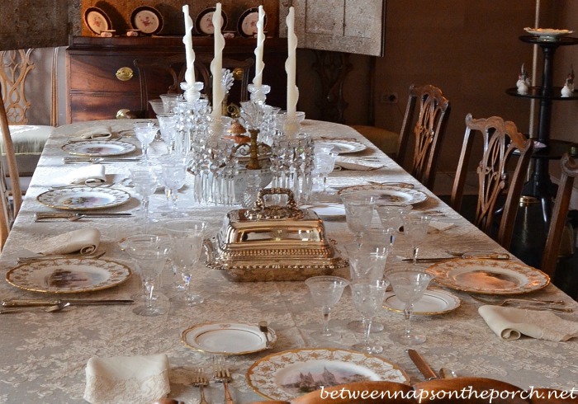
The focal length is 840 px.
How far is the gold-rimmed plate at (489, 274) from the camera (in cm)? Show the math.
Opposite edges: (429, 274), (550, 278)
Actual span ≈ 24.5 cm
Span in the image = sqrt((550 - 429)^2 + (278 - 274)^2) = 121 px
Depth = focal length * actual span / span in the image = 840 * 24.5 / 121 = 170.1 cm
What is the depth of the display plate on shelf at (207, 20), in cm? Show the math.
Opposite edges: (195, 21), (227, 21)
Actual span ≈ 20.5 cm
Span in the image = 227 - 195 = 32 px
Depth = focal length * actual span / span in the image = 840 * 20.5 / 32 = 538.1 cm
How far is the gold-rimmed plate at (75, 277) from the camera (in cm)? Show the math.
Opposite edges: (5, 275), (130, 275)
Actual span ≈ 24.9 cm
Span in the image = 130 - 5 = 125 px
Depth = focal length * actual span / span in the image = 840 * 24.9 / 125 = 167.3 cm
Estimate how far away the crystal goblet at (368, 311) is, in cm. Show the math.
Opposite edges: (369, 281), (369, 353)
Actual span ≈ 11.3 cm
Span in the image = 353 - 281 = 72 px
Depth = focal length * actual span / span in the image = 840 * 11.3 / 72 = 131.8 cm
